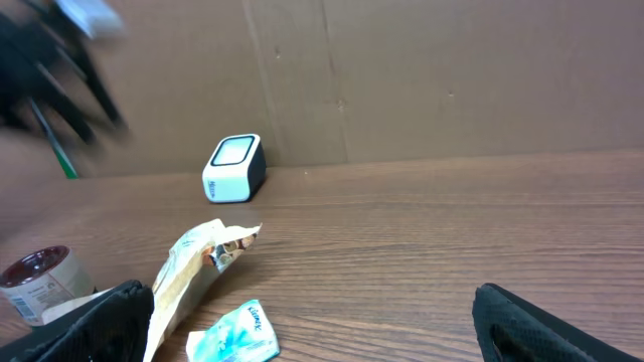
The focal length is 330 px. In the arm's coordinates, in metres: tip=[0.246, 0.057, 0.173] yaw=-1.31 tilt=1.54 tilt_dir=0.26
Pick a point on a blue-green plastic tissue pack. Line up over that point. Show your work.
Blue-green plastic tissue pack: pixel (239, 340)
Where the gripper would land: below the image
Error right in the image ~ -0.100 m
Error up in the image ~ 0.122 m
Image right, in the arm's axes = (cos(yaw), sin(yaw)) = (cos(-1.31), sin(-1.31)) = (0.258, -0.966)
Image up, in the arm's axes = (-sin(yaw), cos(yaw)) = (0.966, 0.258)
Move = error right * image right + error up * image up = -0.100 * (0.258, -0.966) + 0.122 * (0.966, 0.258) = (0.092, 0.128) m
Goal = tip + move = (0.246, 0.057) + (0.092, 0.128) = (0.338, 0.185) m
Distance to move = sqrt(0.092**2 + 0.128**2) = 0.158 m
Lined up already (within 0.02 m)? 0.158 >= 0.02, so no
